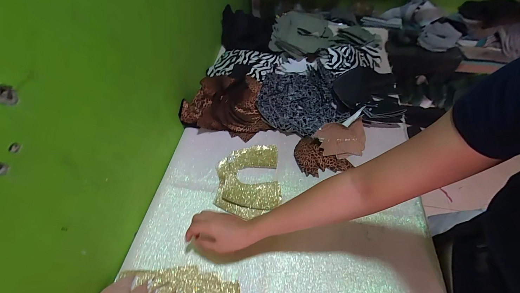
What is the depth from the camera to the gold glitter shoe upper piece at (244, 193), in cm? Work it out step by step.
Edges: (247, 147), (247, 219)
True size across the view ≈ 17.1 cm
Size in pixels = 219 - 147 = 72 px
Focal length ≈ 230 px
Distance = focal length × true size / size in pixels = 230 × 17.1 / 72 = 54.6 cm
